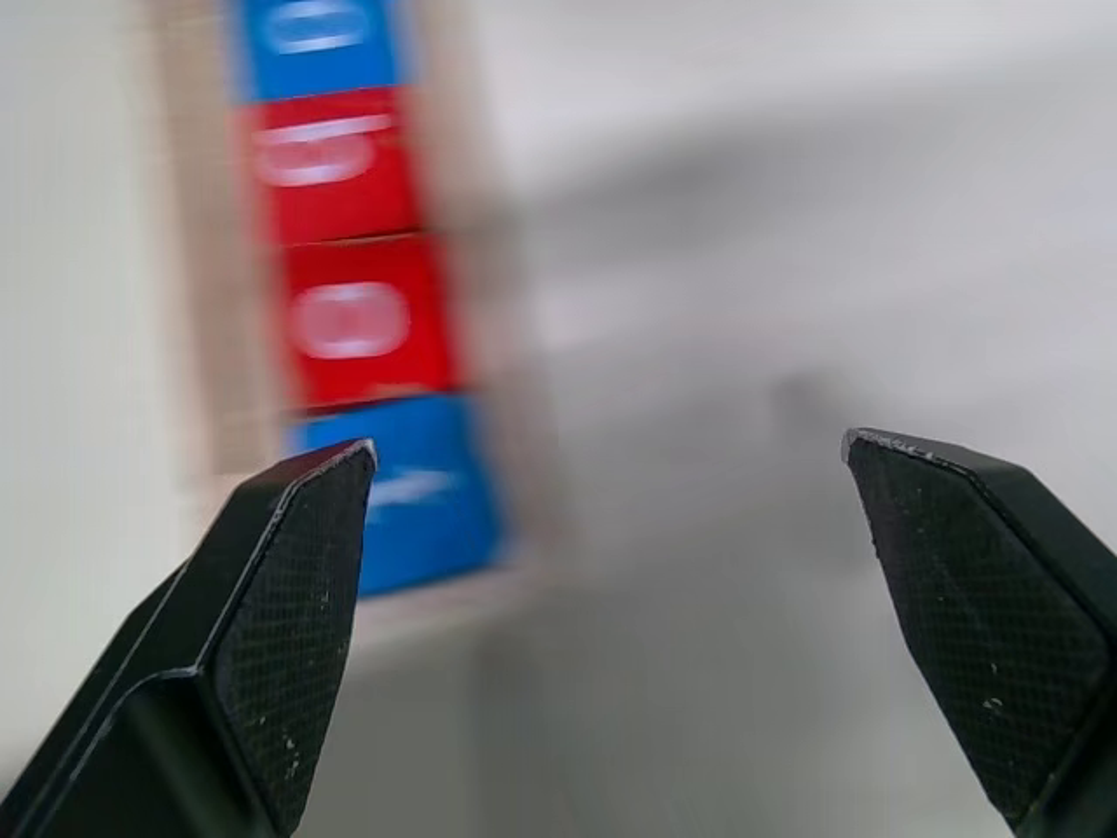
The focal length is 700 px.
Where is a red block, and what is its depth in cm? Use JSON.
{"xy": [367, 309], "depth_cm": 12.9}
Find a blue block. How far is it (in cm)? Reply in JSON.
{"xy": [301, 48], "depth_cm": 13.4}
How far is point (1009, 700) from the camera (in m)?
0.068
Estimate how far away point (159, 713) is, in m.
0.057
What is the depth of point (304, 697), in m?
0.073
